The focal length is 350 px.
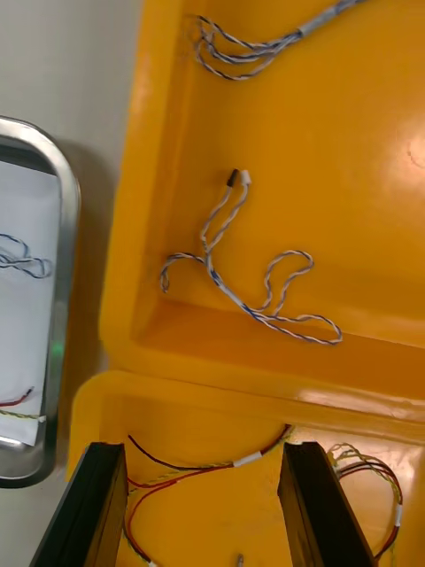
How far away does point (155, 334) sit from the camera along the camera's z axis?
200 mm

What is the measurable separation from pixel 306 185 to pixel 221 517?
0.284 metres

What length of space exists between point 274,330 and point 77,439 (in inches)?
5.45

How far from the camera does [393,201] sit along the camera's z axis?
22.1cm

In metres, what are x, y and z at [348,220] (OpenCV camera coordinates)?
(0.093, -0.041, 0.225)

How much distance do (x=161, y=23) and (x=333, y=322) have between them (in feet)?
0.660

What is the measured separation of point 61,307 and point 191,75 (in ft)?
0.515

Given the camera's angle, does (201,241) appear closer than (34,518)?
Yes

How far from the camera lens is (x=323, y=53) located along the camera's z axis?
0.647 feet

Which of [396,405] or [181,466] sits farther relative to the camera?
[181,466]

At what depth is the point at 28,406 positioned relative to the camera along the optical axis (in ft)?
0.885

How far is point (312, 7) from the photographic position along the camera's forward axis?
0.627 ft

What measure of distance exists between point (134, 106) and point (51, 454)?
23.7cm

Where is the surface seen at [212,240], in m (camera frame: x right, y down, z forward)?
(0.005, -0.028, 0.227)

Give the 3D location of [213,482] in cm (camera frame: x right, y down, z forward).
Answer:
(0.7, 16.7, 29.1)

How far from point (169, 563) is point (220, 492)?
97 mm

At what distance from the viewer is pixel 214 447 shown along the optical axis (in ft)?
0.919

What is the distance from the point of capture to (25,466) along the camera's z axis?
10.23 inches

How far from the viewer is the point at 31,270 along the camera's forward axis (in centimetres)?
23.7

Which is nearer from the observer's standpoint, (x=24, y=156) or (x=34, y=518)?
(x=24, y=156)

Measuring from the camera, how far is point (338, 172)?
21.6 cm

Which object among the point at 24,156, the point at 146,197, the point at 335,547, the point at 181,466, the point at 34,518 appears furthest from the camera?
the point at 34,518

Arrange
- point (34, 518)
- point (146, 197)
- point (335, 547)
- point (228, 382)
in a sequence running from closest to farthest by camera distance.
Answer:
point (335, 547) → point (146, 197) → point (228, 382) → point (34, 518)
